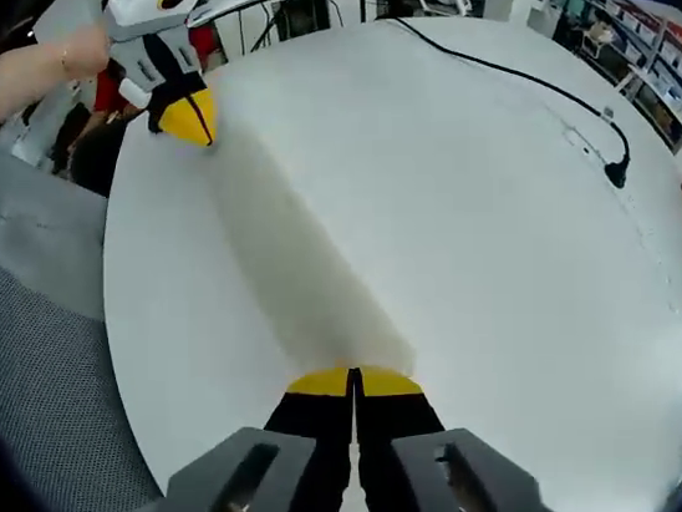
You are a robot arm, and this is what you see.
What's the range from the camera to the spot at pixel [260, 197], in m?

I'd estimate 0.22 m.

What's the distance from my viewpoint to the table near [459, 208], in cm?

Approximately 19 cm.

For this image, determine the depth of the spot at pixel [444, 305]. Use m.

Maybe 0.16 m.

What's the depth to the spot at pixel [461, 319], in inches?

Around 6 in.

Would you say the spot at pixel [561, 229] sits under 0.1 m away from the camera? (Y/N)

N

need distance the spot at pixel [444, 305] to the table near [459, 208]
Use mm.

I'd say 80 mm.

